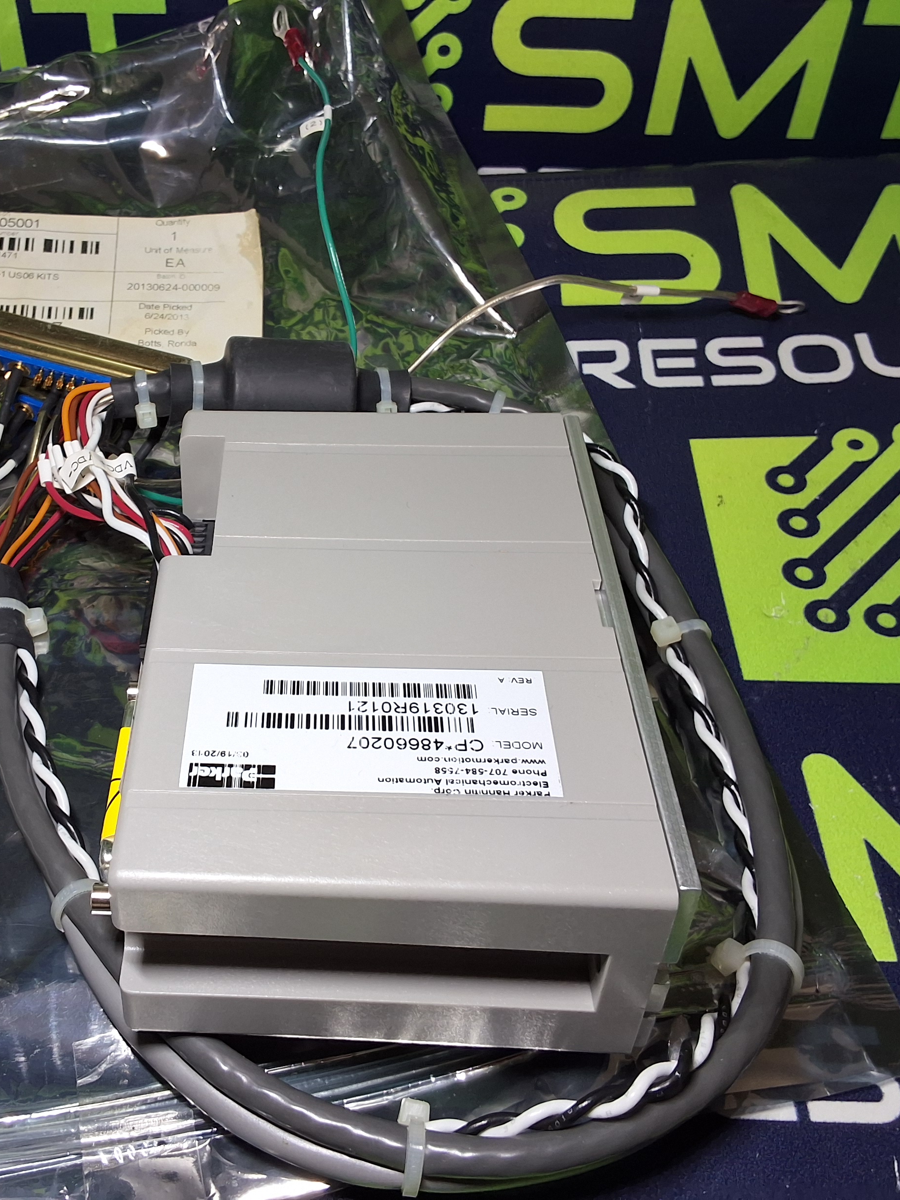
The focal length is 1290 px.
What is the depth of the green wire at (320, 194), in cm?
38.3
